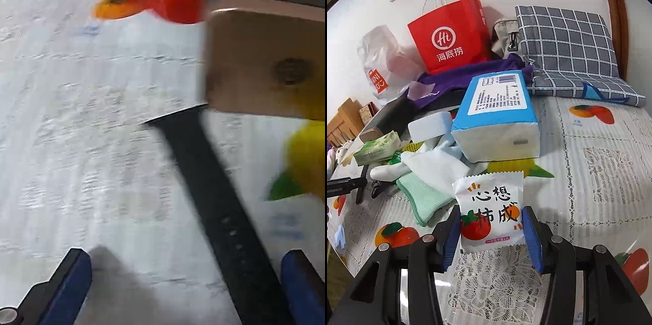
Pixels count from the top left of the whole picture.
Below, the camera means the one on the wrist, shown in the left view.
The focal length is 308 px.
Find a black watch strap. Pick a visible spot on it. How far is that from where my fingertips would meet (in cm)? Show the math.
Where the fingertips would meet: pixel (184, 254), depth ≈ 13.1 cm
Black watch strap: pixel (225, 237), depth ≈ 12.4 cm
Ahead = object depth − fingertip depth = 12.4 − 13.1 = -0.7 cm
Right of the fingertips ≈ 1.7 cm
Down from the fingertips ≈ -0.9 cm
Straight-line distance = √(ahead² + right² + down²) = √((-0.7)² + 1.7² + (-0.9)²) = 2.0 cm
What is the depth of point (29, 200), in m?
0.132
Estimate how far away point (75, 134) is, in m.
0.148
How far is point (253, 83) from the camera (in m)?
0.134
